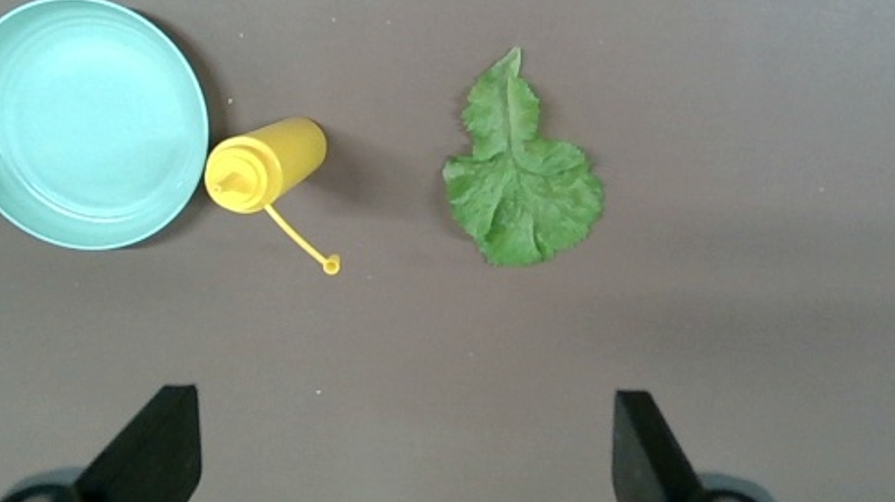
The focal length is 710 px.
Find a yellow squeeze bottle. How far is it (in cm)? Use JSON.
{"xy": [254, 165], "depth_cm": 41.9}
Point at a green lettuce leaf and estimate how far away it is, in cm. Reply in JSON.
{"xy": [525, 196], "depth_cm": 56.2}
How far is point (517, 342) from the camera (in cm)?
59.0
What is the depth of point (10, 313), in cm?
59.7
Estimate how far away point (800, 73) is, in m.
0.550
